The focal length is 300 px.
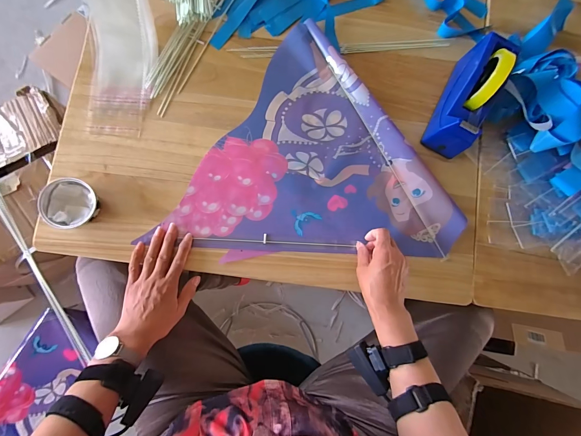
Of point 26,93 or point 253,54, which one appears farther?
point 26,93

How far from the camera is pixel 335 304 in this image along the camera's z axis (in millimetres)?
1079

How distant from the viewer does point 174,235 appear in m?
0.510

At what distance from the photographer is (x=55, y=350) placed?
0.718 meters

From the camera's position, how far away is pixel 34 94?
2.398 feet

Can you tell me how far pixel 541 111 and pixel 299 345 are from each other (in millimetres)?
916

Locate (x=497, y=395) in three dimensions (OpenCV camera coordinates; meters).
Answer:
(0.599, 0.512, 0.861)

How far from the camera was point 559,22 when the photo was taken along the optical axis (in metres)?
0.645

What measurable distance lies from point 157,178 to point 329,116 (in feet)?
1.116

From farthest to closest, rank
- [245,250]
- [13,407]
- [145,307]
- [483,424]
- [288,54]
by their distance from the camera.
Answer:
[483,424] > [13,407] > [288,54] > [245,250] > [145,307]

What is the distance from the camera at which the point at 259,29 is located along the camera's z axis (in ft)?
1.929

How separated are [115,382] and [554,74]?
869 millimetres

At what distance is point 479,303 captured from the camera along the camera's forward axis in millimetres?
575

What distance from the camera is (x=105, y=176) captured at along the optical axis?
1.711 ft

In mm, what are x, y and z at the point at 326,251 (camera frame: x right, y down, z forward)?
(67, 62, 548)

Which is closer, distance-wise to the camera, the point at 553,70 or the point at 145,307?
the point at 145,307

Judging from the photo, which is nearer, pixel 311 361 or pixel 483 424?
pixel 311 361

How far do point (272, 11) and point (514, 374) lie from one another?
1.062 m

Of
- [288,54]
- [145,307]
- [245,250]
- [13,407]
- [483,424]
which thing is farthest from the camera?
[483,424]

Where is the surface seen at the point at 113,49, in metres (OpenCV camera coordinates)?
(-0.322, -0.306, 0.542)

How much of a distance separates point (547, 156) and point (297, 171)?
1.625ft

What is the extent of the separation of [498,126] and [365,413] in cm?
59.9

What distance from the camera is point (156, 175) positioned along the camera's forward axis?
532 mm
